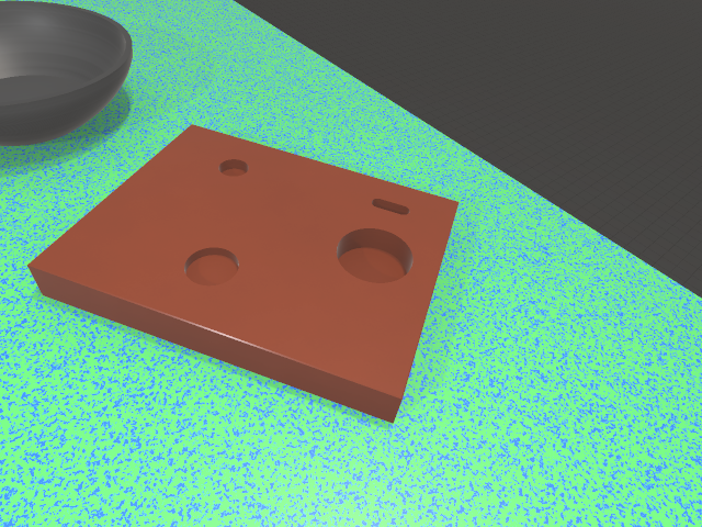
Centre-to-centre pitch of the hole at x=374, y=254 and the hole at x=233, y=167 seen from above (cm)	10.1
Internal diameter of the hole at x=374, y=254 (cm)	3.9
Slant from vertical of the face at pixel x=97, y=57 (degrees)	41
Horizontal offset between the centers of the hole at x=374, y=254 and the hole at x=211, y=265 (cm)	7.9
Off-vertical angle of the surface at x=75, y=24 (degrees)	23
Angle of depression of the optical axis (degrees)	45
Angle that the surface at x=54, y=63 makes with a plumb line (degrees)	48
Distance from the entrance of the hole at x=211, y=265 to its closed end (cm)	0.5
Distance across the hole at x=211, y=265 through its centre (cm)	2.5
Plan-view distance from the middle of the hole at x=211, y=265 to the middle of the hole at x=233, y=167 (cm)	7.8
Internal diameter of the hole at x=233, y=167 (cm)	1.7
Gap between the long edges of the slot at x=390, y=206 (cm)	0.8
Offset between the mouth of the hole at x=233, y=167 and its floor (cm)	0.7
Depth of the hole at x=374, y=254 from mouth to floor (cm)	1.4
